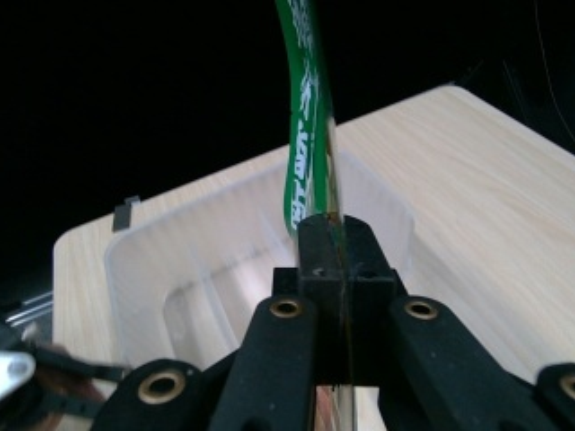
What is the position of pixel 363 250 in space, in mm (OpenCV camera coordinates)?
(17, 8, 86)

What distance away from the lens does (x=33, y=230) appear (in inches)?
38.71

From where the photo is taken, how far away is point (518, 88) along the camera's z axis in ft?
4.371

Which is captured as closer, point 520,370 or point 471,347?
point 471,347

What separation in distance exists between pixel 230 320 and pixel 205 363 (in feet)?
0.148

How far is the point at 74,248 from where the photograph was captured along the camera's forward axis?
1.528 feet

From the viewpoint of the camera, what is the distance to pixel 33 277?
1.169m

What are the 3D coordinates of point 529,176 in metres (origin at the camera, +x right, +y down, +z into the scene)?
(0.276, -0.044, 0.441)

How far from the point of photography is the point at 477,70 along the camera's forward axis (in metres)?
1.360

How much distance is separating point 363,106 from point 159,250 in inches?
40.50

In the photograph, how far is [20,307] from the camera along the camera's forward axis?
1.215m

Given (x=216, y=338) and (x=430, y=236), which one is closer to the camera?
(x=216, y=338)

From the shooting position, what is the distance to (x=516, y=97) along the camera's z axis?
1341 mm

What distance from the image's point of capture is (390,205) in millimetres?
331

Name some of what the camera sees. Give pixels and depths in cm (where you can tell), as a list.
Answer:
- bag (306,146)
- tray (182,261): 38.6 cm

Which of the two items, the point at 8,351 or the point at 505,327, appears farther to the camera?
the point at 505,327

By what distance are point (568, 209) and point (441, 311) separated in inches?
16.80

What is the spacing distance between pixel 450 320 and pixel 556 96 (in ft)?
4.920
